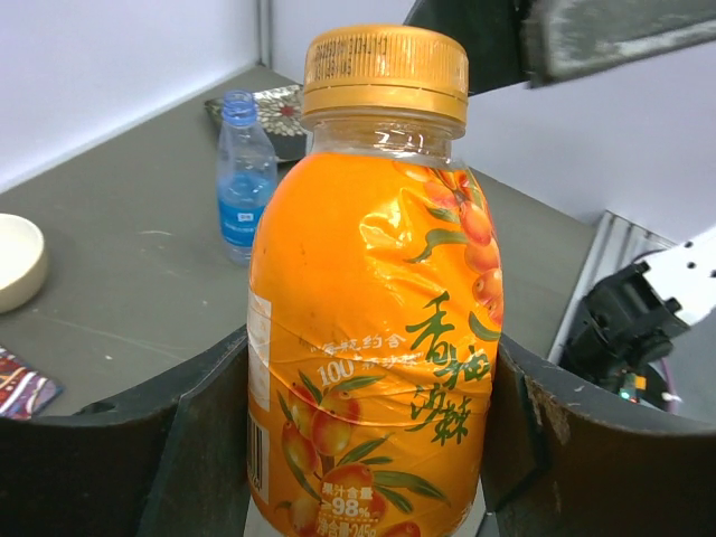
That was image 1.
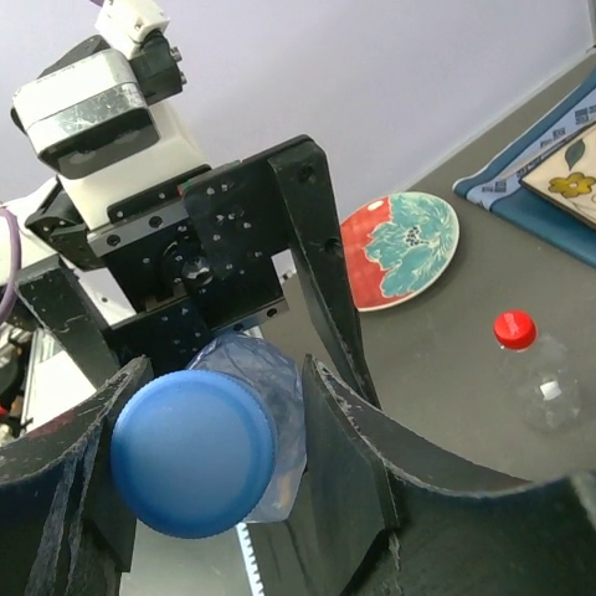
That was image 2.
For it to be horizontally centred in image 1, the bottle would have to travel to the right.
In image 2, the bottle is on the right.
